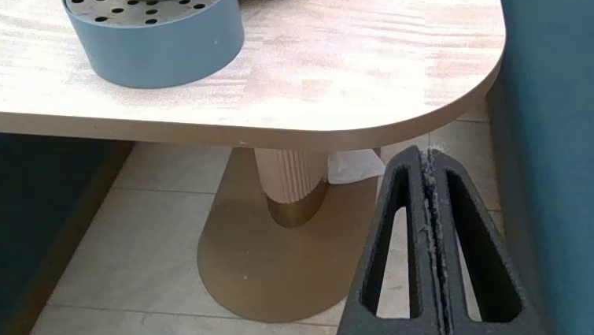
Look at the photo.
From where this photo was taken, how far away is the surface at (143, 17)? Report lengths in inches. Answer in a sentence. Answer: The range from the camera to the surface at (143, 17) is 14.6 in.
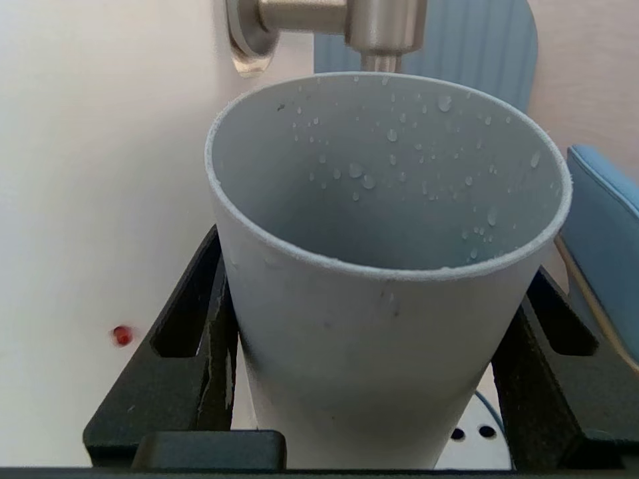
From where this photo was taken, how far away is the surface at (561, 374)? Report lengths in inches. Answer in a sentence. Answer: The range from the camera to the surface at (561, 374) is 3.1 in.
